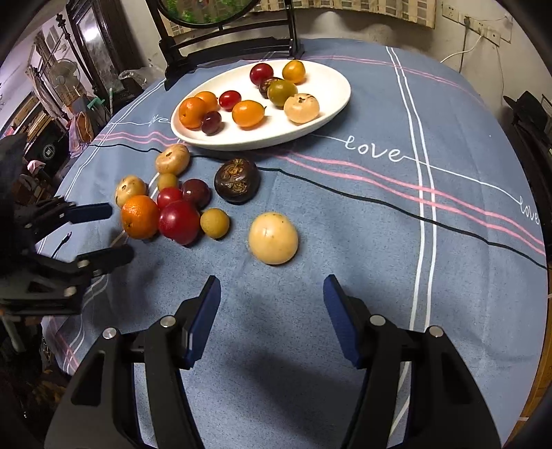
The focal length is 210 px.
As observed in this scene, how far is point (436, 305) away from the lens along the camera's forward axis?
12.0 centimetres

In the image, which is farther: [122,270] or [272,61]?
[272,61]

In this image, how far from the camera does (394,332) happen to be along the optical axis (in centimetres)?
6.5

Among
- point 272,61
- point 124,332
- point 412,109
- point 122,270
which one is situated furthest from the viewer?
point 272,61

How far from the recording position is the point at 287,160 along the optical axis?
0.21 meters

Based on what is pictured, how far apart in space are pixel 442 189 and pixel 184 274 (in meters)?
0.26

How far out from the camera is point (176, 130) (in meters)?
0.23

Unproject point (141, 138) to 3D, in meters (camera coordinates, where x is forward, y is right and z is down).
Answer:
(0.308, -0.240, -0.159)

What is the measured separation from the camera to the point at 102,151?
0.33 meters

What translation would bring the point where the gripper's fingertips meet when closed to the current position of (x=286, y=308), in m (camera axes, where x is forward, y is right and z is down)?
(0.017, 0.009, 0.024)

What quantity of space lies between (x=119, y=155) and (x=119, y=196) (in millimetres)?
161

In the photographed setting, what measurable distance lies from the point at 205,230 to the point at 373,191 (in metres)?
0.15

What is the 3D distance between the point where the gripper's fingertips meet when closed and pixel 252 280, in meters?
0.04

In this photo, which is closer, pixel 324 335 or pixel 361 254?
pixel 324 335

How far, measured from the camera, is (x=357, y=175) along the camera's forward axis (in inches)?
7.39

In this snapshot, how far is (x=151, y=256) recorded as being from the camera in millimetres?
189

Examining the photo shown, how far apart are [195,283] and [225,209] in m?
0.08

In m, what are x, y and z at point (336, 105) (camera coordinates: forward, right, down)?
(0.215, 0.074, -0.143)

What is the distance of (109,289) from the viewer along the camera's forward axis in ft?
0.58

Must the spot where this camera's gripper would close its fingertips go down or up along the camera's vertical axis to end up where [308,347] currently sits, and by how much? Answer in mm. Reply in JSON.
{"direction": "down", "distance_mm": 49}

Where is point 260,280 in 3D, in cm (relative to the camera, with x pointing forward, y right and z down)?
(16.0, -1.0, 4.2)

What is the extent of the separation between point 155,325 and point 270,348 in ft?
0.30

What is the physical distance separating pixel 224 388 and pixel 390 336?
12.8cm

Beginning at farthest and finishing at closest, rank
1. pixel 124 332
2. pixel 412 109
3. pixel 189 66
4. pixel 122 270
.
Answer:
1. pixel 189 66
2. pixel 412 109
3. pixel 122 270
4. pixel 124 332

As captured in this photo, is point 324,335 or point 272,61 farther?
point 272,61

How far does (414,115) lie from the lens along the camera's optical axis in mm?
211

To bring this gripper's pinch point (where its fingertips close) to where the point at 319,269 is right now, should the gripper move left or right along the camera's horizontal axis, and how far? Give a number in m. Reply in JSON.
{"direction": "right", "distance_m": 0.033}
